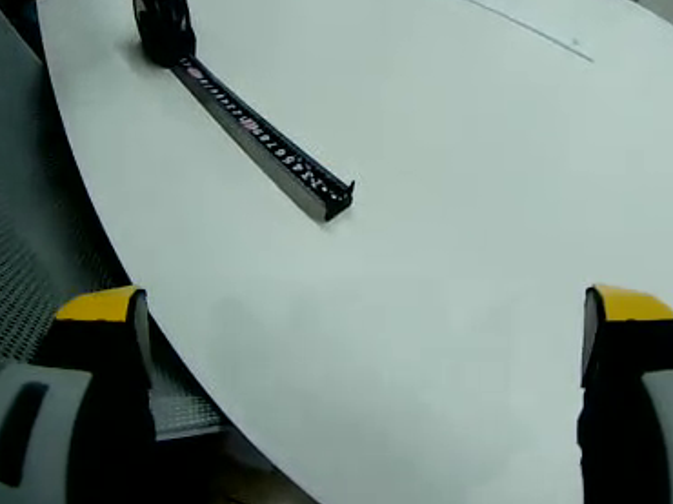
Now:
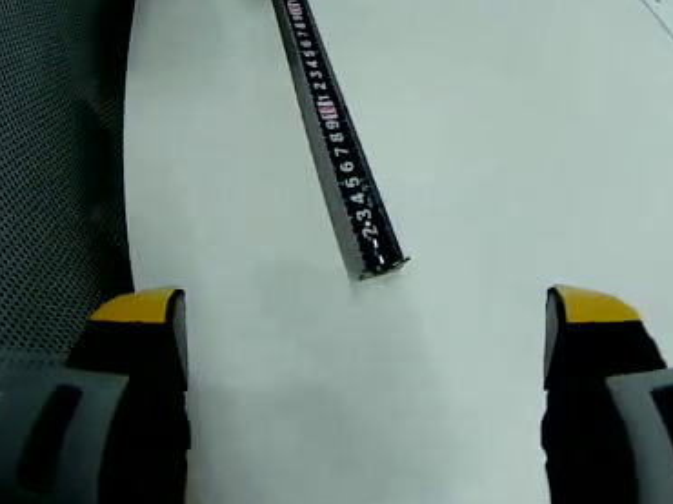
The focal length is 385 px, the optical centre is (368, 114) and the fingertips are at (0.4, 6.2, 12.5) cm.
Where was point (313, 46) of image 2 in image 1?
[220, 91]
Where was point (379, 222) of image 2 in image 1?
[320, 175]
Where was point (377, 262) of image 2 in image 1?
[333, 199]
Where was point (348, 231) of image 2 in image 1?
[300, 188]
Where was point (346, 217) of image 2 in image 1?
[295, 180]
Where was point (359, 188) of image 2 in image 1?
[296, 161]
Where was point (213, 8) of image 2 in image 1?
[129, 89]
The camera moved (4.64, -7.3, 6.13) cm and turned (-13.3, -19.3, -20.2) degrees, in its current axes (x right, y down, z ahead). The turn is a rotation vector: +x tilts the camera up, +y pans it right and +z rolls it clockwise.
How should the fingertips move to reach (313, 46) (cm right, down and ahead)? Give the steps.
Same point in image 1: (220, 91)
Lens distortion: too large to triangulate
Depth ≈ 26.7 cm
Right of the camera = (x − centre x) × depth ÷ focal length = (313 − 368) × 26.7 ÷ 385 = -3.8 cm
Down from the camera = (y − centre y) × depth ÷ focal length = (46 − 114) × 26.7 ÷ 385 = -4.7 cm
Offset = (right, down, depth) − fingertips = (-3.8, -4.7, 26.7) − (0.4, 6.2, 12.5) = (-4.2, -10.9, 14.2) cm
Between the fingers? no
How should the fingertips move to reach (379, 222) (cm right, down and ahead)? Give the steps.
Same point in image 1: (320, 175)
Lens distortion: small
Corrected for the turn = (320, 175) rotated by (13.3, 19.3, 20.2) degrees = (446, 89)
Disparity in y = 89 − 222 = -133 px
Pixels from centre = 89 − 114 = -25 px
Depth = (focal length × move down − pixels from centre × move ahead) ÷ disparity = (385 × (-7.3) − (-25) × 6.13) ÷ (-133) = (-2810.5 − (-153.25)) ÷ (-133) = -2657.25 ÷ (-133) = 20.0 cm
Right of the camera ≈ 0.5 cm
Down from the camera ≈ 5.8 cm
Offset = (right, down, depth) − fingertips = (0.5, 5.8, 20.0) − (0.4, 6.2, 12.5) = (0.1, -0.4, 7.5) cm
Between the fingers? no
